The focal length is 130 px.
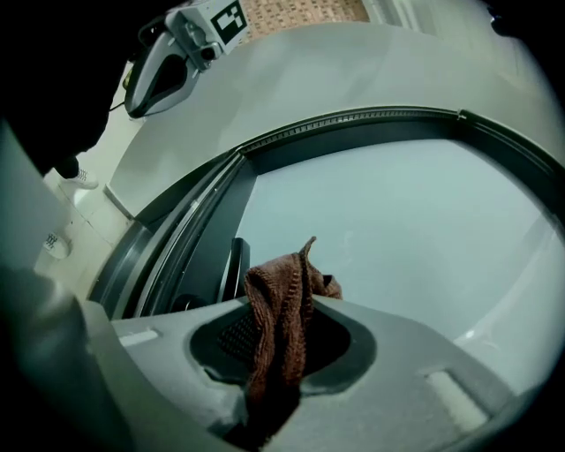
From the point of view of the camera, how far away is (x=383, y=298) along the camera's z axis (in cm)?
8.9

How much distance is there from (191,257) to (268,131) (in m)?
0.400

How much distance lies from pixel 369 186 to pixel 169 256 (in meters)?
0.282

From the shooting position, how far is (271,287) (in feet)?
0.251

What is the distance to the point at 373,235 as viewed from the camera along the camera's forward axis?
132 millimetres

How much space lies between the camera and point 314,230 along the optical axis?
166 mm

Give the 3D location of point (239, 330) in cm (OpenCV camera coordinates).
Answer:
(-2.5, 5.9, 6.1)

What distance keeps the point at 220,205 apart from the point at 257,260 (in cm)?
10.6

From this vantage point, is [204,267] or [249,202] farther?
[249,202]

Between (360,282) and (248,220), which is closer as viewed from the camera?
(360,282)

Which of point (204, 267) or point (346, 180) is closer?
point (204, 267)

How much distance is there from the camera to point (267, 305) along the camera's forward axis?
0.074 m

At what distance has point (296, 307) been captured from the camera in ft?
0.241

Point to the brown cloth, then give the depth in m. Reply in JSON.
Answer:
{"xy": [281, 309], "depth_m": 0.073}

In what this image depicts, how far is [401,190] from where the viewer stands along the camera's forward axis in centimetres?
16.1

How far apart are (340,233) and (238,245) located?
11.3cm

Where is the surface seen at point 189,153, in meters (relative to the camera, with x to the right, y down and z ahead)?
(-0.360, -0.274, 0.408)

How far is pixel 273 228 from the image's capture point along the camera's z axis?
0.640 feet
